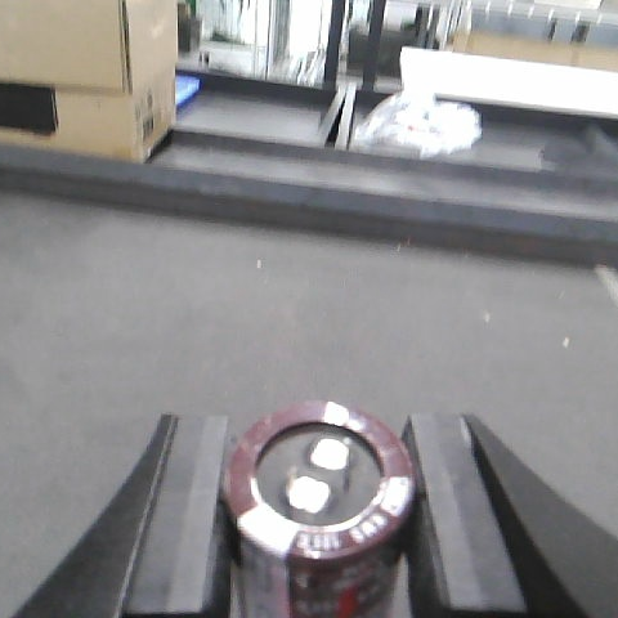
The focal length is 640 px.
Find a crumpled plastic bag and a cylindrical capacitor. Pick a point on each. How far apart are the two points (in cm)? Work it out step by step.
Crumpled plastic bag: pixel (421, 122), depth ≈ 156.8 cm
Cylindrical capacitor: pixel (318, 495), depth ≈ 9.5 cm
Difference across the image ≈ 50.9 cm
Depth difference = 156.8 - 9.5 = 147.3 cm
Total distance = √(difference across the image² + depth difference²) = √(50.9² + 147.3²) = 155.8 cm
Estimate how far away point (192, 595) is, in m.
0.073
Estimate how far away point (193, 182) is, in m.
0.920
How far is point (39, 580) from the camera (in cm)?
45.5
